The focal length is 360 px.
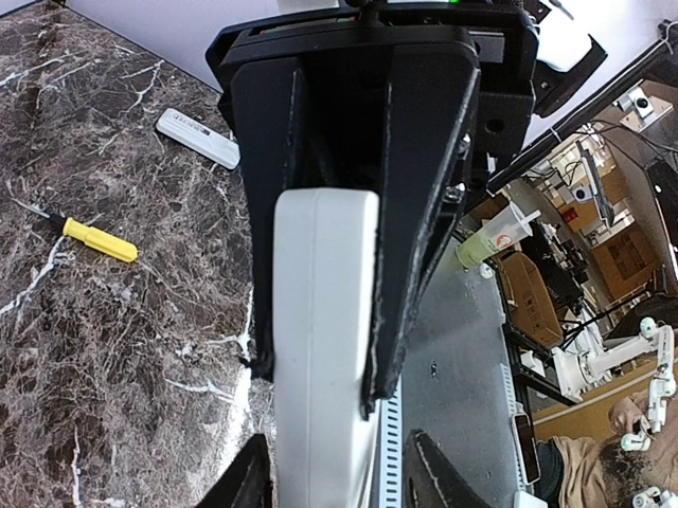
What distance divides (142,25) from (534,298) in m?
2.228

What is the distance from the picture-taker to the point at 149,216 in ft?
1.234

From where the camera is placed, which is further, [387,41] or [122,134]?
[122,134]

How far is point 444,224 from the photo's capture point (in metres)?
0.110

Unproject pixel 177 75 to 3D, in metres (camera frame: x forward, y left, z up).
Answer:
(0.536, 0.262, 0.309)

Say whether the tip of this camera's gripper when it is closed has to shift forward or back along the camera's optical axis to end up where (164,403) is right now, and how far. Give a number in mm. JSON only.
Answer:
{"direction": "forward", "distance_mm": 192}

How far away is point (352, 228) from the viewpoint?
0.068 meters

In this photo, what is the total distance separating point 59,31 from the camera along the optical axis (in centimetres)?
40.4

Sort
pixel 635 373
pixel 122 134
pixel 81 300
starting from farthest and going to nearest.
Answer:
pixel 635 373 → pixel 122 134 → pixel 81 300

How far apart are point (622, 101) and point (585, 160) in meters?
0.176

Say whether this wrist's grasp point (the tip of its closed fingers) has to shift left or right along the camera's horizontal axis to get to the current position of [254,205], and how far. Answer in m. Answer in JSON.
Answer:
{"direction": "left", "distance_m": 0.019}

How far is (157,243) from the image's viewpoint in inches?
14.39

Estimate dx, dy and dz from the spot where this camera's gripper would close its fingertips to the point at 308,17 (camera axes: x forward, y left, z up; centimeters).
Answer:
(0.1, 0.9, 12.6)

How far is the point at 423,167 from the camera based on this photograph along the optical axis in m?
0.071

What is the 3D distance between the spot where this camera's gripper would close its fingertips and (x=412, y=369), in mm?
457

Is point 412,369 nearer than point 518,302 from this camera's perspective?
Yes

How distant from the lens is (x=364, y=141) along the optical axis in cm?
11.1

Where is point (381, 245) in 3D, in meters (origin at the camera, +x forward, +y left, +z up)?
(0.072, -0.010, 0.002)

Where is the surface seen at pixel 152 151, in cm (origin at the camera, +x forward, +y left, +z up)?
(42.2, 23.2, 13.4)

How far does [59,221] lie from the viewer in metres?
0.293

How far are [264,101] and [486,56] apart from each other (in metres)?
0.062

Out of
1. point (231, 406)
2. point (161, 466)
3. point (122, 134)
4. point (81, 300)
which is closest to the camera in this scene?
point (161, 466)

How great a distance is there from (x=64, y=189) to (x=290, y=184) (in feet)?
1.209

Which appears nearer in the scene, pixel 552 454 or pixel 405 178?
pixel 405 178

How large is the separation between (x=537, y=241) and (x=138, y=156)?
139.96 inches

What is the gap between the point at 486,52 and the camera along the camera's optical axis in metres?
0.082

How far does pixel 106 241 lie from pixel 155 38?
0.484 metres
